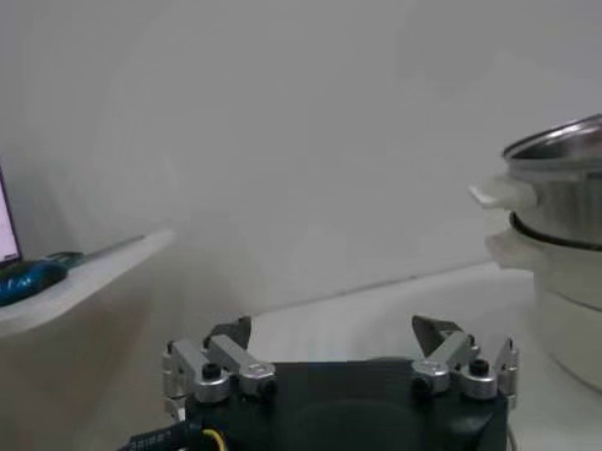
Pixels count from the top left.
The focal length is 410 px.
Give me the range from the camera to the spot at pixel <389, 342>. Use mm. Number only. 534
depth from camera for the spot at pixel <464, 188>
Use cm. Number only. 67.7
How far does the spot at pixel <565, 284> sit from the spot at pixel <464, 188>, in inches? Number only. 14.4
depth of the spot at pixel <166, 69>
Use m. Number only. 0.721
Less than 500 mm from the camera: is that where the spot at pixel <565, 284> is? Yes
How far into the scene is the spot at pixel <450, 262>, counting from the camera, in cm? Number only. 70.6
